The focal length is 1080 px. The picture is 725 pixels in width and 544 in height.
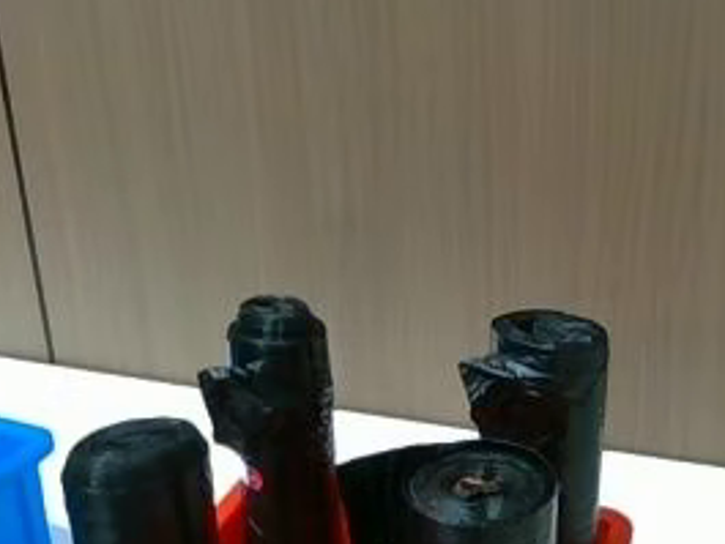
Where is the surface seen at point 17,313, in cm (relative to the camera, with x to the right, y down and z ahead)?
(-24.2, 2.9, 79.3)

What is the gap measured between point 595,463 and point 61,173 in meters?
0.454

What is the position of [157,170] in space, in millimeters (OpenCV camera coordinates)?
(-129, -64, 703)

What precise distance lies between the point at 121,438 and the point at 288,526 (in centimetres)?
13.9

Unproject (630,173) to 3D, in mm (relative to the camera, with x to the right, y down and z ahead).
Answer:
(147, -54, 579)

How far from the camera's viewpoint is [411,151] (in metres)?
0.627

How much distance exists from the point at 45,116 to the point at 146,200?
0.086 meters

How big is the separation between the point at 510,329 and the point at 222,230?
1.068 feet

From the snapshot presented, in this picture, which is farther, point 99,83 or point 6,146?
point 6,146

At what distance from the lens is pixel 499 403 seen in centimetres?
40.4

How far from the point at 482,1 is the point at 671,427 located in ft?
0.885

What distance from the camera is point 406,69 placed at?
0.611m

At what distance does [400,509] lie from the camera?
1.023ft

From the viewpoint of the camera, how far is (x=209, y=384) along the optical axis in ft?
1.463

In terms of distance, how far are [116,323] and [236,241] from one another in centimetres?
12.2

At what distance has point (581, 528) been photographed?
41.5 cm

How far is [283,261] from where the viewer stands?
0.689 meters

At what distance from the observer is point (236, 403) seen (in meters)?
0.442

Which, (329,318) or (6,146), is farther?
(6,146)

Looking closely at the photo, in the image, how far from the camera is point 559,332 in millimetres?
410
